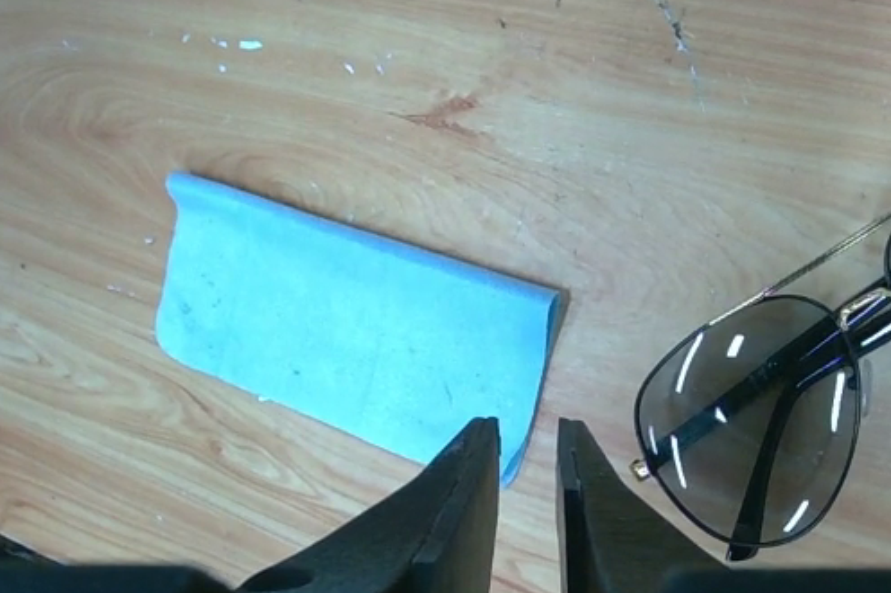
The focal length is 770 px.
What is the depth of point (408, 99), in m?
0.231
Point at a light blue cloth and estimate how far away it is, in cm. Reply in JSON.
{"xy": [381, 335], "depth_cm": 24.2}
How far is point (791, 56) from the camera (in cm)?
19.5
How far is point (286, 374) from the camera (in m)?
0.257
